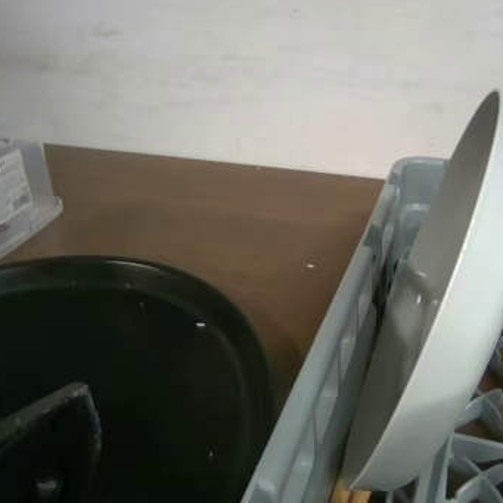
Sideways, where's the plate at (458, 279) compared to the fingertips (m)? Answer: Right: 0.041 m.
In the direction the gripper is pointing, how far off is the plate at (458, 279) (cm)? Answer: Approx. 5.4 cm.
